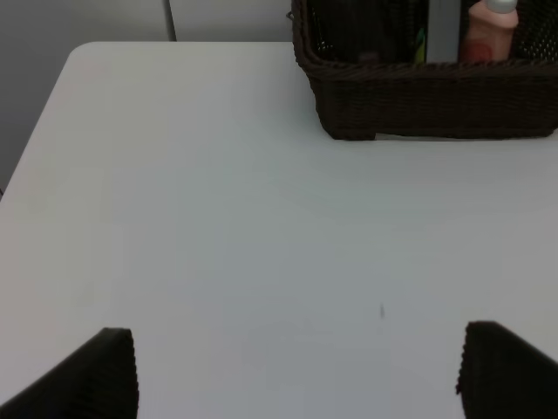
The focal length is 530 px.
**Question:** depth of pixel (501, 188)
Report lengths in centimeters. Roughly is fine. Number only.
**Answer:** 49

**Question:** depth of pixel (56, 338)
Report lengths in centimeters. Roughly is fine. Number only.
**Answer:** 39

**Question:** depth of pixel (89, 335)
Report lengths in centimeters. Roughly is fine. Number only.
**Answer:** 39

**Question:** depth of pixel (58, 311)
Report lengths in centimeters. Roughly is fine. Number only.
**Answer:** 41

